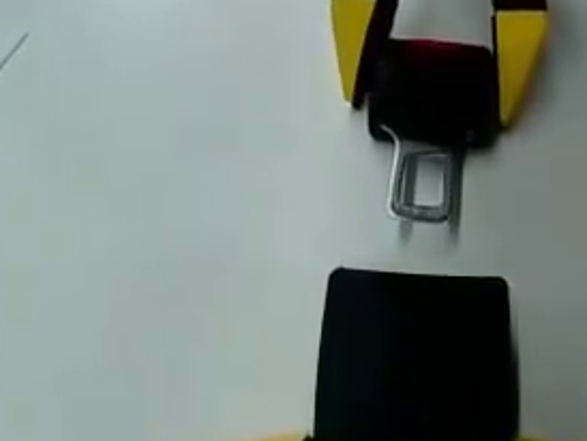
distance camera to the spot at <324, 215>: 17.0 centimetres
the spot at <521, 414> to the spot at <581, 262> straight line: 6.0 centimetres
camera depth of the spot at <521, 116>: 17.6 centimetres
